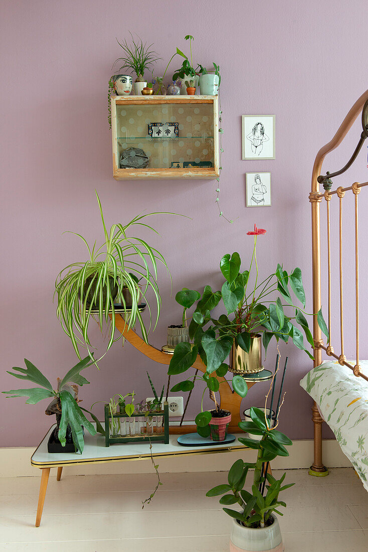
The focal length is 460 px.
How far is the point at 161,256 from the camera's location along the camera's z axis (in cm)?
203

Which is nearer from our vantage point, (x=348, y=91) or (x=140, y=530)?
(x=140, y=530)

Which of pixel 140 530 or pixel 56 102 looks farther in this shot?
pixel 56 102

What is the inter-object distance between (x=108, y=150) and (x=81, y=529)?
161cm

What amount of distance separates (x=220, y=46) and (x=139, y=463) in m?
2.01

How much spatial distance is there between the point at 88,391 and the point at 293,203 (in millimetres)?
1339

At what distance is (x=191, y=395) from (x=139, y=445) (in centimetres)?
39

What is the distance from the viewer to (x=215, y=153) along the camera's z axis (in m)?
1.99

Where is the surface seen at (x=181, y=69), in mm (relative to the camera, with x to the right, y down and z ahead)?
(-10, -914, 2020)

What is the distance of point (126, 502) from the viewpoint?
196 centimetres

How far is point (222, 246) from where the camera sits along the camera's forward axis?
2.19 m

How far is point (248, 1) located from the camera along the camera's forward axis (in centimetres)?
212

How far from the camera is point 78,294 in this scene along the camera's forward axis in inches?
74.8

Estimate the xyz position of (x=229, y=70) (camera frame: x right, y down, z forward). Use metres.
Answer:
(0.21, -0.96, 2.13)

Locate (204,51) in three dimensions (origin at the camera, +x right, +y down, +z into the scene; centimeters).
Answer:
(9, -104, 212)

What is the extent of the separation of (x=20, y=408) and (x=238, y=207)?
142 cm

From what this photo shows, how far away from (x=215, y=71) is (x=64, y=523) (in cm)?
201

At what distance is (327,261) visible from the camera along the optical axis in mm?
2209

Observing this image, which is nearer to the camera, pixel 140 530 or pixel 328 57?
pixel 140 530

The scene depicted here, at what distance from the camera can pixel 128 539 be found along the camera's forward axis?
172 cm

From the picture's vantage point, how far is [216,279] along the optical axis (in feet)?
7.20
